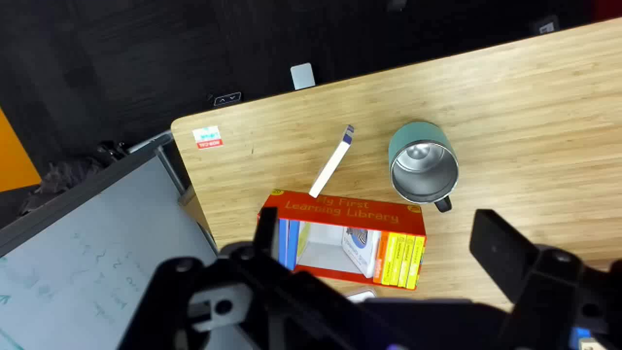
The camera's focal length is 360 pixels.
Pixel 262,63 or pixel 242,162: which one is nearer the camera? Format: JSON
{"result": "pixel 242,162"}
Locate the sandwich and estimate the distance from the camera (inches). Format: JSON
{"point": null, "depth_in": null}
Depth reading at pixel 101,38 (inches)? Format: JSON
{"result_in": 57.5}
What's the 3D distance the thermocup at 424,163 to pixel 431,190 (inches)? Format: JSON
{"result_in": 2.7}
distance from camera to the thin white book at 332,163 (inches)? Format: JSON
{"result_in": 20.6}
